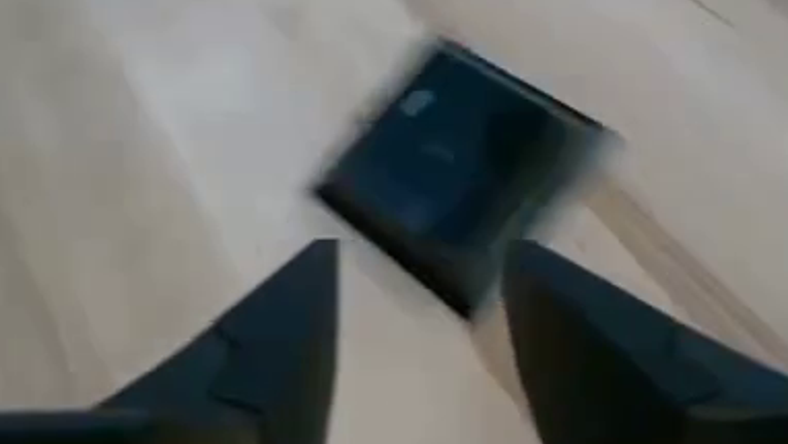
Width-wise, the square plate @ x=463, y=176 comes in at 5.7 centimeters.
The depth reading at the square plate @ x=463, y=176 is 18.5 centimeters.
